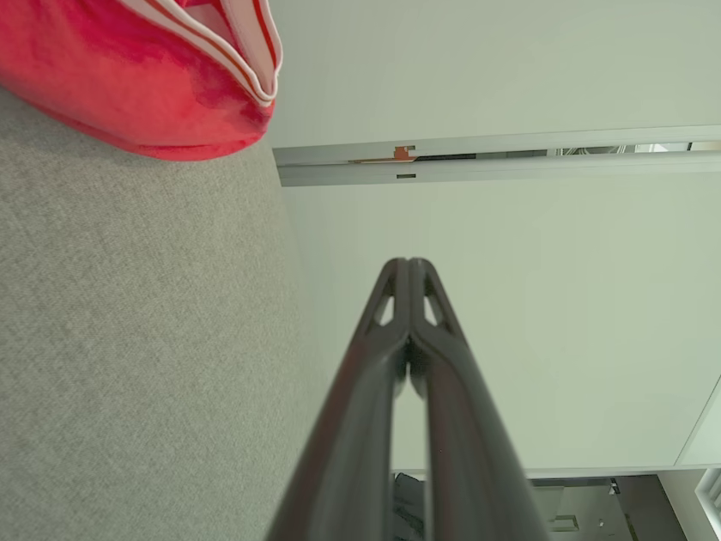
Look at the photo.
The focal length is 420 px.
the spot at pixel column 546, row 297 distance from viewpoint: 84.7 centimeters.
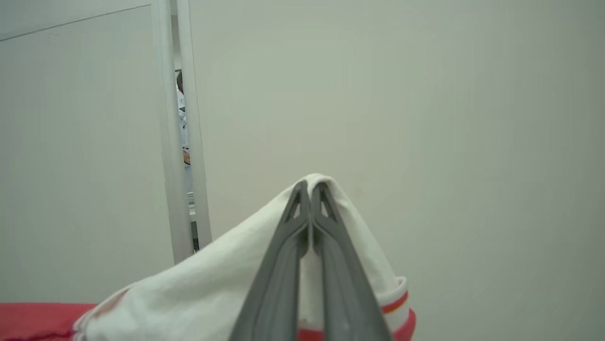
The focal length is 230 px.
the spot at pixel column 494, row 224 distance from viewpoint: 46.6 centimeters.
